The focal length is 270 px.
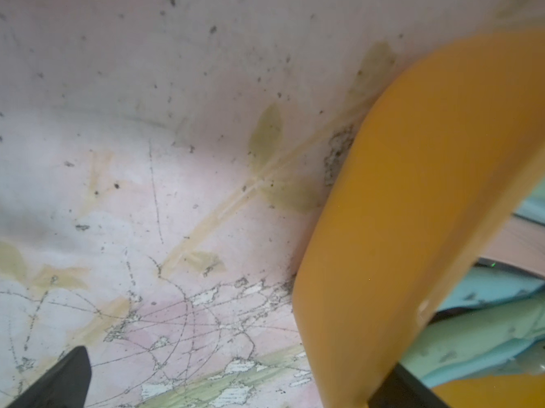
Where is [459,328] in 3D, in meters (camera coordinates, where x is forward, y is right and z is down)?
(0.122, 0.072, 0.046)

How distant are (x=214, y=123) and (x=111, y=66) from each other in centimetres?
3.7

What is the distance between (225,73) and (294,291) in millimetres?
98

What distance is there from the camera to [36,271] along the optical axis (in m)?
0.101

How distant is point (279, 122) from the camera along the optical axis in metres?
0.106

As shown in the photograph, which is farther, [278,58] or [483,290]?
[483,290]

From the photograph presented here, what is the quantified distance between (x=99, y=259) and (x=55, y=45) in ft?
0.252

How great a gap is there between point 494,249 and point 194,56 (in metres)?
0.134

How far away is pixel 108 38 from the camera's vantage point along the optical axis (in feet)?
0.251

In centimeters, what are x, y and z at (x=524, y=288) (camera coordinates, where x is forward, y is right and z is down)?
(14.1, 10.9, 3.5)

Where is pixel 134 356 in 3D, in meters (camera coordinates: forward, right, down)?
(0.140, -0.076, 0.079)

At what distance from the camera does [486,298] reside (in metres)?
0.131

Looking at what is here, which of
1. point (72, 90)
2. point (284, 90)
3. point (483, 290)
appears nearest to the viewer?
point (72, 90)

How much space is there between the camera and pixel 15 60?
7.1 centimetres

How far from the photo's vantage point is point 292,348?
0.175 m

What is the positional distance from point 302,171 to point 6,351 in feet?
0.538

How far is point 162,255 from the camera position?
0.117 meters

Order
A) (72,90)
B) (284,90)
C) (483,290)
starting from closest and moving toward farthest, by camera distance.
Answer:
1. (72,90)
2. (284,90)
3. (483,290)

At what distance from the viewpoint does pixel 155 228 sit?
11.0cm

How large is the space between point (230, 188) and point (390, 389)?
0.080m

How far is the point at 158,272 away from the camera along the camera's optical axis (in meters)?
0.120
